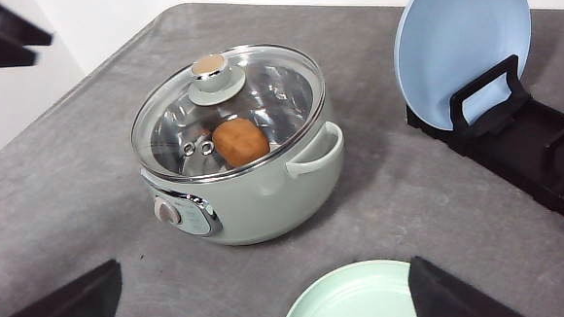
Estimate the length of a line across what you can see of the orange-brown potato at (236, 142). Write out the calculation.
True span ≈ 6.0 cm
Edges: (218, 151), (260, 131)
Span in pixels = √((260 - 218)² + (151 - 131)²) = 47 px
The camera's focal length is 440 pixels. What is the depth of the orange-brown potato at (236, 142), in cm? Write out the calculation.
Distance = focal length · true span / span in pixels = 440 · 6.0 / 47 = 56.2 cm
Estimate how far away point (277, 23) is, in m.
0.909
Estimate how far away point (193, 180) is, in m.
0.456
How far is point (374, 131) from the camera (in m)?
0.616
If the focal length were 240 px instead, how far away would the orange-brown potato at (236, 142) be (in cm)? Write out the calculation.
Distance = focal length · true span / span in pixels = 240 · 6.0 / 47 = 30.6 cm
